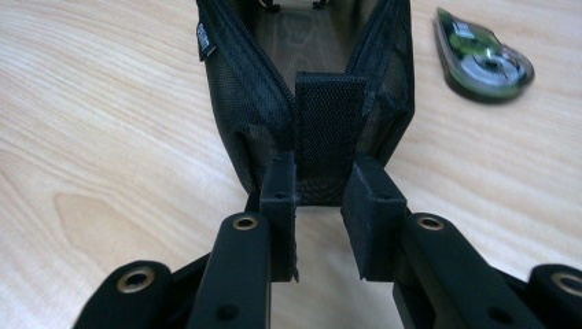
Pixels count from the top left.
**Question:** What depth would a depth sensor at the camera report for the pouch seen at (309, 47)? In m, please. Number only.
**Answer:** 0.214

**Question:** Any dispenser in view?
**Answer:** Yep

